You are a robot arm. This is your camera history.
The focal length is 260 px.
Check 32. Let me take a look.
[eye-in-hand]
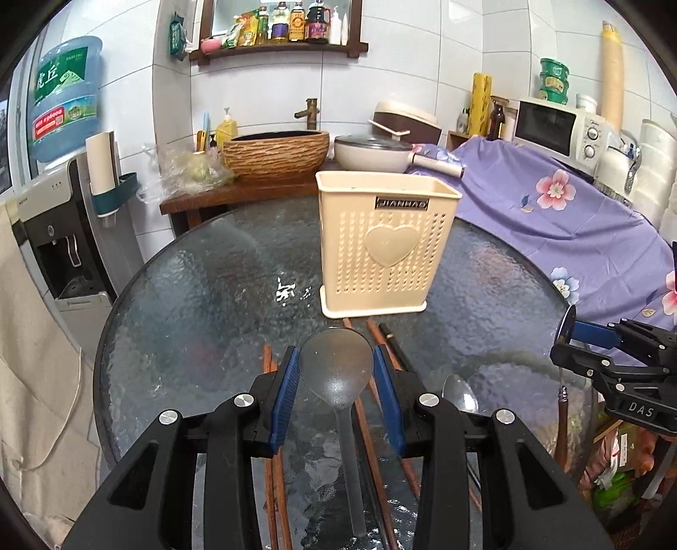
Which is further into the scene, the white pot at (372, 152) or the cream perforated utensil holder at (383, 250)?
the white pot
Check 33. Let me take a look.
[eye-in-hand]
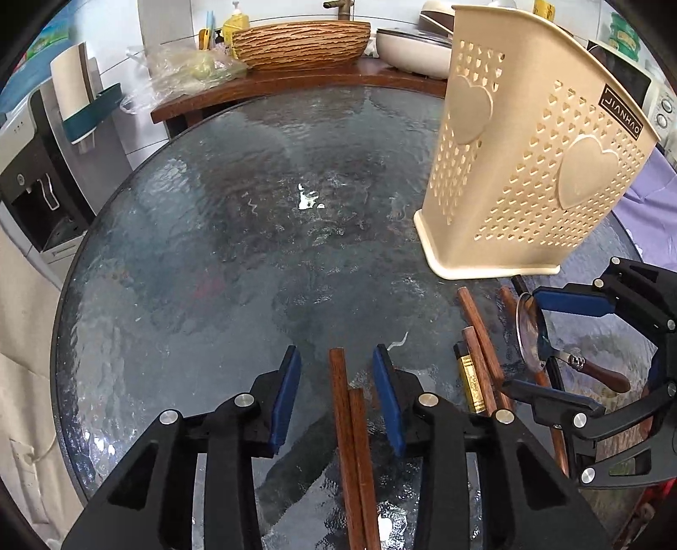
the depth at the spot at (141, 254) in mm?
about 164 mm
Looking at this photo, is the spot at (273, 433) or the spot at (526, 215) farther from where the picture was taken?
the spot at (526, 215)
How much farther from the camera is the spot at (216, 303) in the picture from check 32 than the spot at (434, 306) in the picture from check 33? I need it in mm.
168 mm
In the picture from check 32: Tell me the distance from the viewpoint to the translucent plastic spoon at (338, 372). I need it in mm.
about 127 mm
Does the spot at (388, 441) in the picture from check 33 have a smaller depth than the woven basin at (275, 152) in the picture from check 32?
yep
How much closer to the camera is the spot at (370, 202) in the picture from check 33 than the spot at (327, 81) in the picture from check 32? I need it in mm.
698 mm
